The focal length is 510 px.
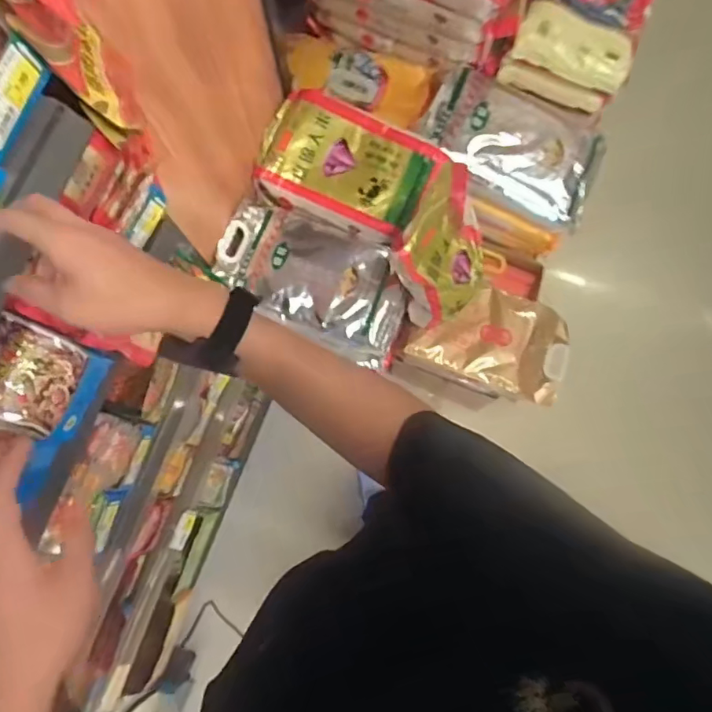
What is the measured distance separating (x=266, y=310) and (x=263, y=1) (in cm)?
58.8

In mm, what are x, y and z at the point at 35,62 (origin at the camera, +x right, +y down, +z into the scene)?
(-281, -258, 446)

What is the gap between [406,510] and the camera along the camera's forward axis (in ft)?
1.441

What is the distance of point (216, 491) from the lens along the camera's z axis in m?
1.367

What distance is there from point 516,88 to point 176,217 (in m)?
0.929

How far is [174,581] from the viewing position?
1.229 metres

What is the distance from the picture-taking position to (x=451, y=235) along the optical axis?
43.01 inches

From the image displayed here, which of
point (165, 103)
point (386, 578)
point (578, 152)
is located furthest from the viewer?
point (578, 152)

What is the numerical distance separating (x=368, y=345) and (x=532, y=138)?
2.219 ft

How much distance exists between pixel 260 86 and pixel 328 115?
179 mm

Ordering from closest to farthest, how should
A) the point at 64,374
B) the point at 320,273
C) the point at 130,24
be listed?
the point at 64,374
the point at 130,24
the point at 320,273

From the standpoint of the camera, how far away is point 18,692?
0.996 feet

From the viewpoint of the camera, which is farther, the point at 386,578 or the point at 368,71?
the point at 368,71

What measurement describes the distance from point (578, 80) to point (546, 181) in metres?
0.240

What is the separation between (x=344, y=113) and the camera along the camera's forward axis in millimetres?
1162

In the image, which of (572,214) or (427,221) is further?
(572,214)

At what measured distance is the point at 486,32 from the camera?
1197 millimetres

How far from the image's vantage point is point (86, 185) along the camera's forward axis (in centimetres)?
56.8

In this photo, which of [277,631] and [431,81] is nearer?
[277,631]

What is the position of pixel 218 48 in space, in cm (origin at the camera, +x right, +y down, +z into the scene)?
(-23.3, -52.0, 85.9)

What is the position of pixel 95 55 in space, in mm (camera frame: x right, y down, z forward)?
(-287, -331, 560)

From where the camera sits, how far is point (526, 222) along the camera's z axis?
132.4 cm

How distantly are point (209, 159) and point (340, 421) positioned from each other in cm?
77.2
